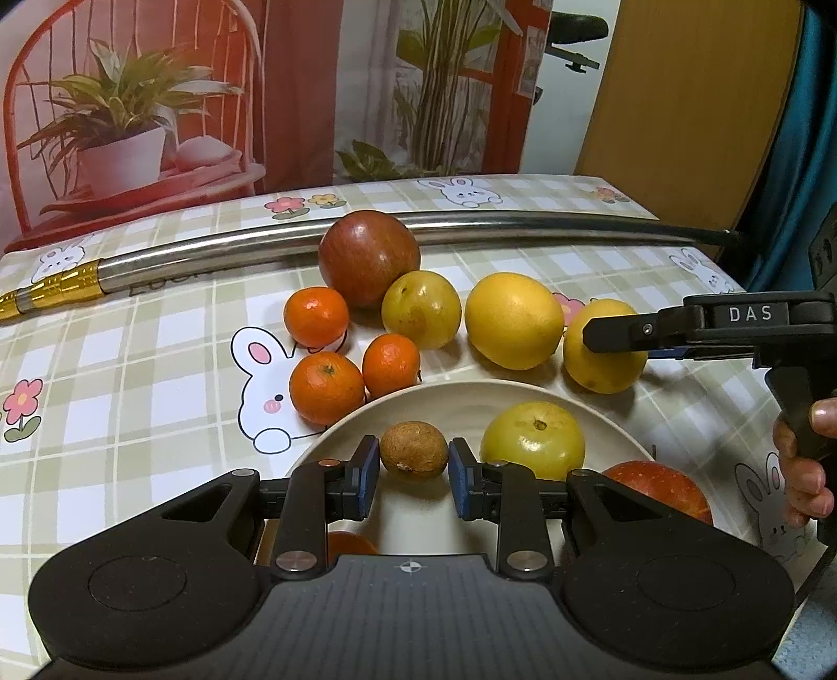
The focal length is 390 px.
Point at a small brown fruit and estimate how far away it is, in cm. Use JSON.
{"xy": [414, 450], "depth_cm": 14.0}
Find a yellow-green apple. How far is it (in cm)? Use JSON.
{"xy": [421, 309], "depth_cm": 20.9}
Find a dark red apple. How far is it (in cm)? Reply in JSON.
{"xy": [369, 257], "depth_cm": 22.1}
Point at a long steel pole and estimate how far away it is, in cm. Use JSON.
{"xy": [471, 223], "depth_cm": 31.3}
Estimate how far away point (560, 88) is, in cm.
82.5
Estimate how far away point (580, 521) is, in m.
0.078
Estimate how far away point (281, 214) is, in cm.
34.2
